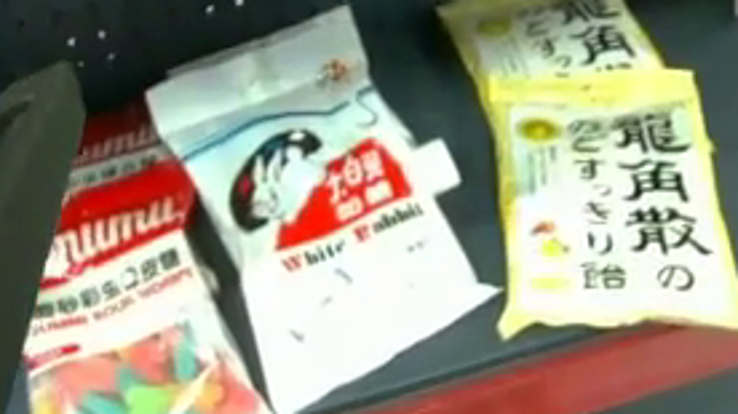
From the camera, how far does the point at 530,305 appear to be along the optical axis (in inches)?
19.10

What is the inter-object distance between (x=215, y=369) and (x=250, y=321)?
0.040m

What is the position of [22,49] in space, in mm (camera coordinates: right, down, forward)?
(-232, -106, 584)

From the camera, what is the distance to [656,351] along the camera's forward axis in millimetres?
492

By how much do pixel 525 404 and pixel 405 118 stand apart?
8.03 inches

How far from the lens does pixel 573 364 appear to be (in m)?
0.485

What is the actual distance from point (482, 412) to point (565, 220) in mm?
117

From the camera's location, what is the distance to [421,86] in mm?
610

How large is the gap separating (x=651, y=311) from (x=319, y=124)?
218 millimetres

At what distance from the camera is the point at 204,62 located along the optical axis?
23.99 inches

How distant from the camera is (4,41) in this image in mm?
575

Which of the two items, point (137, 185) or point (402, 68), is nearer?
point (137, 185)

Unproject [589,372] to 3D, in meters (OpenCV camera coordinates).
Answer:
(0.121, 0.090, 0.492)

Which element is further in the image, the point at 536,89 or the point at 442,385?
the point at 536,89

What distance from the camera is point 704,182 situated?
0.521 meters

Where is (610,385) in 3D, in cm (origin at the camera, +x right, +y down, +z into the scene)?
(13.5, 10.0, 50.2)

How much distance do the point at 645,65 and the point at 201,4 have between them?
304mm

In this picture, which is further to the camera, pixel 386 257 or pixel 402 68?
pixel 402 68

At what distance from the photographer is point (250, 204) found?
1.658 ft

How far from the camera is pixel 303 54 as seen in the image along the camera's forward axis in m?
0.561

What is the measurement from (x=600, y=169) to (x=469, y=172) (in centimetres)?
8.0
